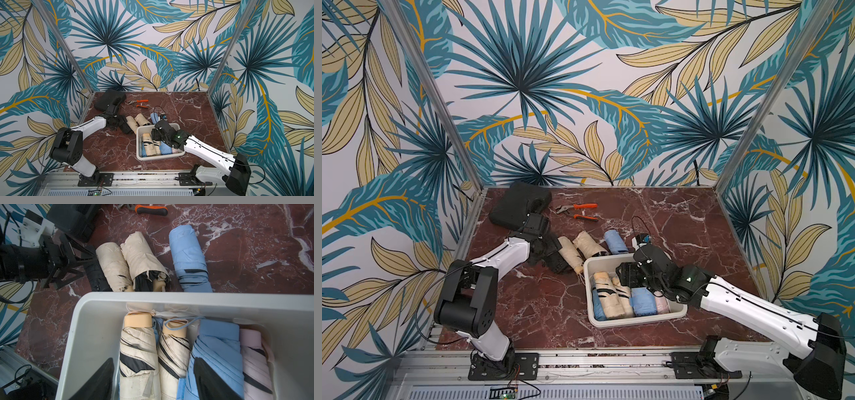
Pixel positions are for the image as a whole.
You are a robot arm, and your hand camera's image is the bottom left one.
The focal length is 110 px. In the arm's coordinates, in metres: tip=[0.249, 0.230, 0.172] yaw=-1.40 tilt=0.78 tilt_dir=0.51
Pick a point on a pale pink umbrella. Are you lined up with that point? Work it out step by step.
Pale pink umbrella: at (254, 362)
Spot straight below the gripper: (174, 347)
Offset right in the image ≈ 0.112 m
Offset up in the image ≈ -0.011 m
Image right, in the arm's axes = (cos(yaw), sin(yaw)) = (cos(-1.40), sin(-1.40)) = (0.170, -0.985)
Image up, in the arm's axes = (-sin(yaw), cos(yaw)) = (0.985, 0.170)
Move = offset right × image right + offset up × image up = 0.112 × (0.170, -0.985) + (-0.011) × (0.985, 0.170) = (0.008, -0.112) m
Goal = tip + move = (0.249, 0.230) + (0.008, -0.112) = (0.257, 0.118) m
Distance to move = √(0.008² + (-0.112)²) = 0.112 m
Lined up (within 0.02 m)? 0.112 ≥ 0.02, so no
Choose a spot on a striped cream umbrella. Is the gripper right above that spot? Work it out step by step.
Striped cream umbrella: at (137, 353)
Spot straight below the gripper: (174, 347)
Offset right in the image ≈ -0.056 m
Offset up in the image ≈ -0.008 m
Image right, in the arm's axes = (cos(yaw), sin(yaw)) = (cos(-1.40), sin(-1.40)) = (0.170, -0.985)
Image up, in the arm's axes = (-sin(yaw), cos(yaw)) = (0.985, 0.170)
Move = offset right × image right + offset up × image up = -0.056 × (0.170, -0.985) + (-0.008) × (0.985, 0.170) = (-0.017, 0.054) m
Goal = tip + move = (0.249, 0.230) + (-0.017, 0.054) = (0.232, 0.284) m
Distance to move = √((-0.017)² + 0.054²) = 0.057 m
Lined up (within 0.02 m)? 0.057 ≥ 0.02, so no
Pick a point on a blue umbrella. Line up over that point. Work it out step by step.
Blue umbrella: at (188, 258)
Spot straight below the gripper: (174, 347)
Offset right in the image ≈ 0.035 m
Offset up in the image ≈ 0.163 m
Image right, in the arm's axes = (cos(yaw), sin(yaw)) = (cos(-1.40), sin(-1.40)) = (0.170, -0.985)
Image up, in the arm's axes = (-sin(yaw), cos(yaw)) = (0.985, 0.170)
Move = offset right × image right + offset up × image up = 0.035 × (0.170, -0.985) + 0.163 × (0.985, 0.170) = (0.167, -0.007) m
Goal = tip + move = (0.249, 0.230) + (0.167, -0.007) = (0.416, 0.223) m
Distance to move = √(0.167² + (-0.007)²) = 0.167 m
Lined up already (within 0.02 m)? 0.167 ≥ 0.02, so no
